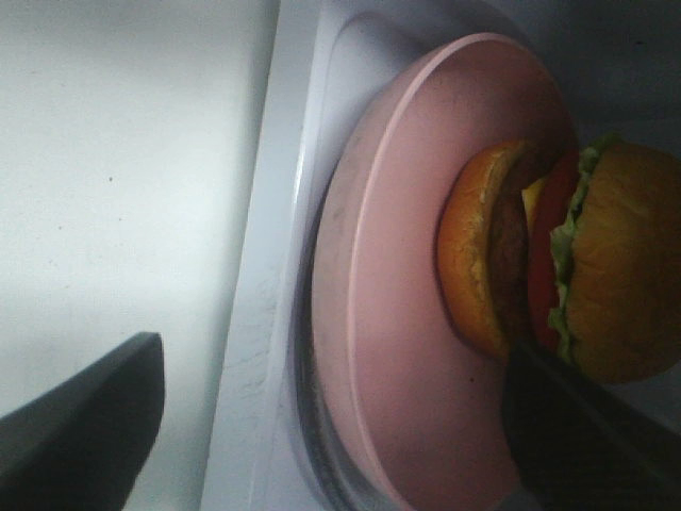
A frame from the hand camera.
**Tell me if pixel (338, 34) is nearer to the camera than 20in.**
yes

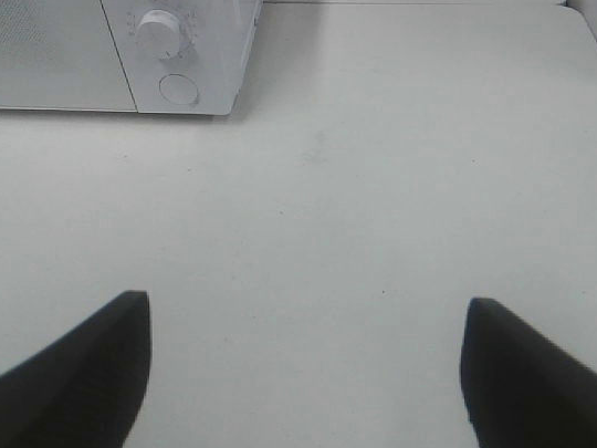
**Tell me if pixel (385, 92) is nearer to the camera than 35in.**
yes

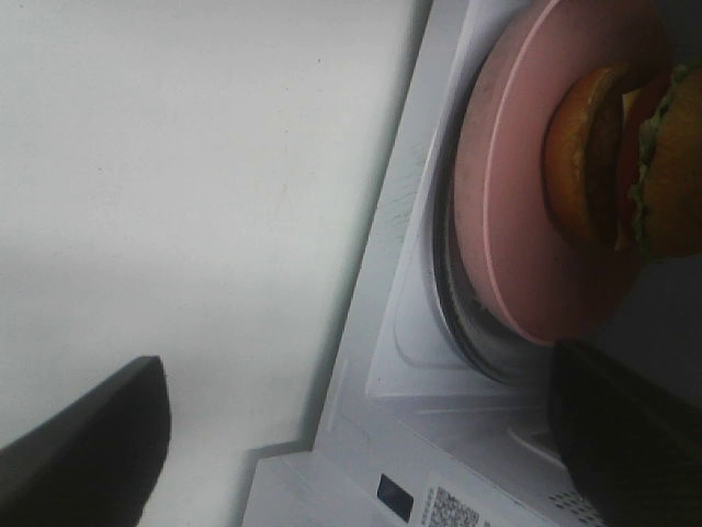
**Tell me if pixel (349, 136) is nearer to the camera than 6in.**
no

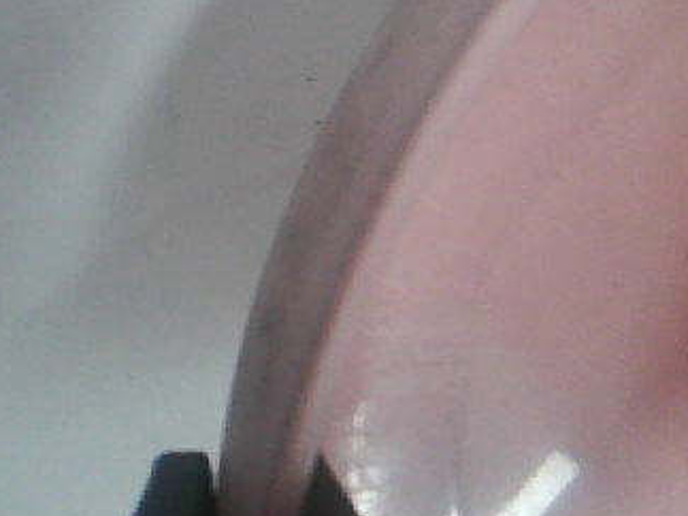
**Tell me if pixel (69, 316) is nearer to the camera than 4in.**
no

